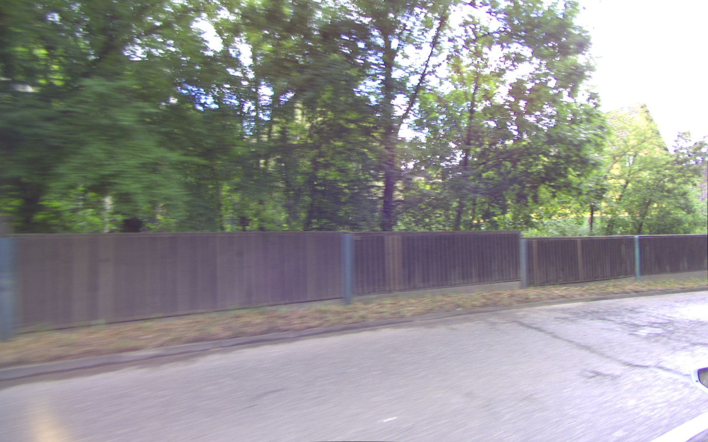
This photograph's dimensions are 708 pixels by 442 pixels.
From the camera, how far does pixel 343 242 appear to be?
225 inches

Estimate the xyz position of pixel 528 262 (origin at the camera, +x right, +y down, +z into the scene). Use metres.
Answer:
(3.58, 0.77, 7.58)

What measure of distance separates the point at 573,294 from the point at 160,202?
26.2 ft

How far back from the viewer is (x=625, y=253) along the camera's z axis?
9.06 metres

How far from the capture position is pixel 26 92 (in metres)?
5.26

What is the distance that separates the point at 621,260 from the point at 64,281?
1095 cm

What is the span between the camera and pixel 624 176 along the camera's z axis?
12926 millimetres

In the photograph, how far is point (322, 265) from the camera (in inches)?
216

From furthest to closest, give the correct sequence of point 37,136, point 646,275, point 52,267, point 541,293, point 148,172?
point 646,275 > point 541,293 > point 37,136 > point 148,172 > point 52,267

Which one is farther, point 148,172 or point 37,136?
point 37,136

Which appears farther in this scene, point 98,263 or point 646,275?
point 646,275

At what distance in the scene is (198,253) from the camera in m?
4.67

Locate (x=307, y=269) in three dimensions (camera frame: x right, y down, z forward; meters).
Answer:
(-0.74, 0.66, 5.41)

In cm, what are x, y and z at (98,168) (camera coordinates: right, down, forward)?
(-315, -65, 443)

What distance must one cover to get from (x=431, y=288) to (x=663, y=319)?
3701 mm

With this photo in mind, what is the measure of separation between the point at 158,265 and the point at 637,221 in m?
17.3

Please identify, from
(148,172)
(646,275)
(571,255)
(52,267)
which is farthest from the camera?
(646,275)

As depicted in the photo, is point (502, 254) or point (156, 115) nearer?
point (156, 115)

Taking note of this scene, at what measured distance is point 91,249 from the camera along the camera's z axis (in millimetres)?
4101

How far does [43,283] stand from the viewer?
3848 mm

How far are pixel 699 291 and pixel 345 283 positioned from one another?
8968 millimetres

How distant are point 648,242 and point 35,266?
40.4ft

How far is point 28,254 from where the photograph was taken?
3830 millimetres
